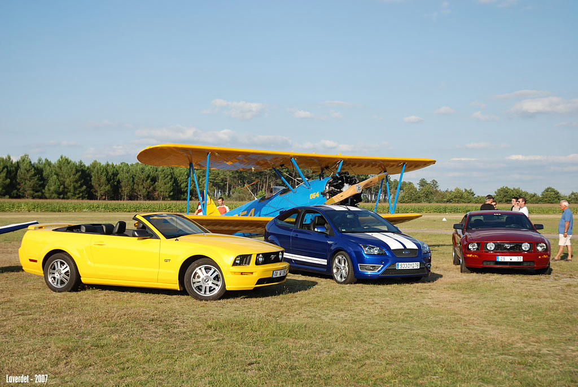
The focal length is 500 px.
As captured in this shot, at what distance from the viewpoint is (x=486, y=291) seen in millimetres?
8500

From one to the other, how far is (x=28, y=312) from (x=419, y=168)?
1625 centimetres

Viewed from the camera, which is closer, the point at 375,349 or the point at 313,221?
the point at 375,349

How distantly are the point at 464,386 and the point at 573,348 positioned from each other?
5.99ft

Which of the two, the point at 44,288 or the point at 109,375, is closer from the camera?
the point at 109,375

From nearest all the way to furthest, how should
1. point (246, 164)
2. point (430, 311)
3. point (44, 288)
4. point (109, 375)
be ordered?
point (109, 375) < point (430, 311) < point (44, 288) < point (246, 164)

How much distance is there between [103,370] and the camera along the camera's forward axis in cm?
418

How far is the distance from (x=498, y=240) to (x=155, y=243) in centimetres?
688

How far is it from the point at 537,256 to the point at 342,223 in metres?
3.99

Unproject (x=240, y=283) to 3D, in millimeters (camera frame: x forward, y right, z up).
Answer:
(7293, -712, -1317)

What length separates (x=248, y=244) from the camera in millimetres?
7914

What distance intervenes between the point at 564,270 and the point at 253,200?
410 inches

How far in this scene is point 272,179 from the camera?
32312 mm

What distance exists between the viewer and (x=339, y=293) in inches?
323

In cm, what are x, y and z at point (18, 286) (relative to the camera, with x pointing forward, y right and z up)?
(854, -461, -159)

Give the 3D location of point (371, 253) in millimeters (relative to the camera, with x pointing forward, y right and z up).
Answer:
(8977, 1485, -1084)

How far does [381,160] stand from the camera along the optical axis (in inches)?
731

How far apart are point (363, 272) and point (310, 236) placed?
5.12 feet

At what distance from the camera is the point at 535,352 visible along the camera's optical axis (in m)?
4.81

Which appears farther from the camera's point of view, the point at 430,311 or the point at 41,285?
the point at 41,285

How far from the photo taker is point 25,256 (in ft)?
27.6

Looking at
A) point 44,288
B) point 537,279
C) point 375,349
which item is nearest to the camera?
point 375,349

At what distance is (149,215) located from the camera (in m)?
8.31
